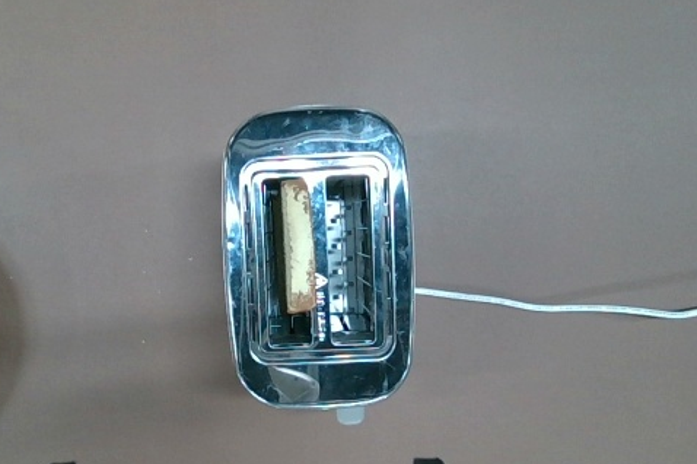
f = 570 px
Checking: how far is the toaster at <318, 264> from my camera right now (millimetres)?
466mm
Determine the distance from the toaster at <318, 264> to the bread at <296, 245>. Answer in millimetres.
31mm
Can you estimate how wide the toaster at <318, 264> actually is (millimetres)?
154mm
